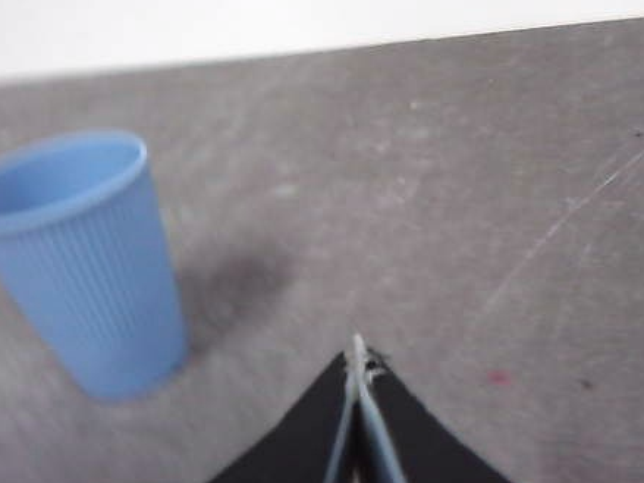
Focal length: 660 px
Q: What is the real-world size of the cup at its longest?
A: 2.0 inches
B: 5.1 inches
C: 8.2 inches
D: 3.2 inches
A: B
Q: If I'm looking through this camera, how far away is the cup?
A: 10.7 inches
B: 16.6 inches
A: A
